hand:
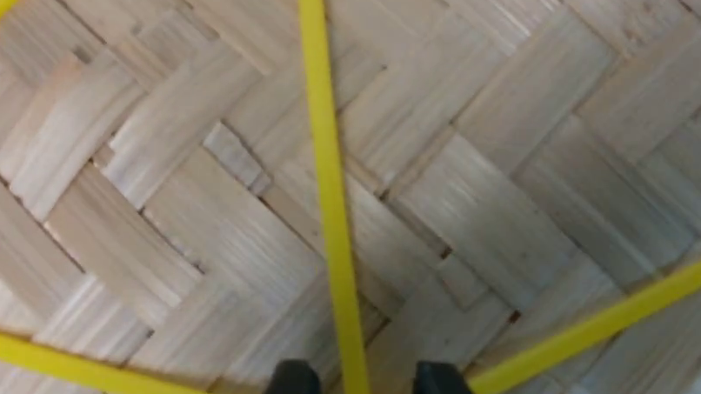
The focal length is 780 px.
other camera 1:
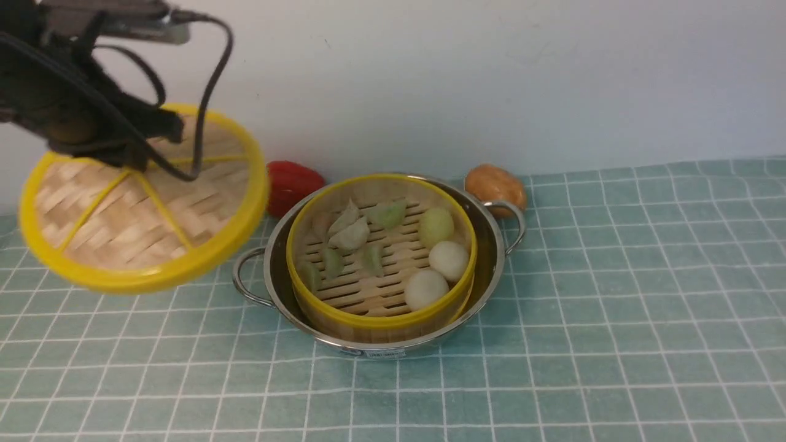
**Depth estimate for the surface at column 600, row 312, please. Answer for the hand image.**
About 5.1 inches.

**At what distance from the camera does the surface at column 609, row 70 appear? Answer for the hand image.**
I'd say 5.3 inches.

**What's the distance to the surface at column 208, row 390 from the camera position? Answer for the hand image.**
Roughly 5.2 inches from the viewpoint.

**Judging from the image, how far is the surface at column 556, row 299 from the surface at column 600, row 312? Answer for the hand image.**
Just about 0.3 inches.

